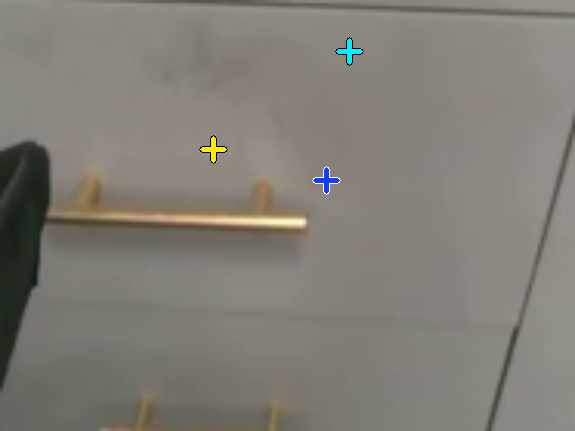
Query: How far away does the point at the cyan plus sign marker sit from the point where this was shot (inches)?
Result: 14.7 inches.
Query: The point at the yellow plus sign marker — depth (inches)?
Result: 16.5 inches.
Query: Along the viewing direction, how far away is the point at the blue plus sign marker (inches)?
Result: 16.9 inches.
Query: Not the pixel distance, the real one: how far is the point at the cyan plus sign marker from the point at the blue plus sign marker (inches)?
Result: 3.2 inches.
